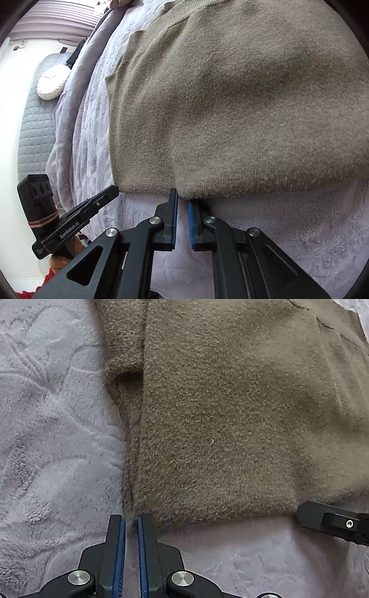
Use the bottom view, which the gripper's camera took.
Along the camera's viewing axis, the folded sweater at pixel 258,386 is 18 cm out.
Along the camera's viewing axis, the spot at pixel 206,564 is 14 cm out.
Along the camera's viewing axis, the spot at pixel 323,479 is 20 cm out.
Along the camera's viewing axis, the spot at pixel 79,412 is 13 cm out.
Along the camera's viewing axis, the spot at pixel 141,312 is 16 cm out.
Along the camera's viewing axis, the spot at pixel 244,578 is 15 cm out.
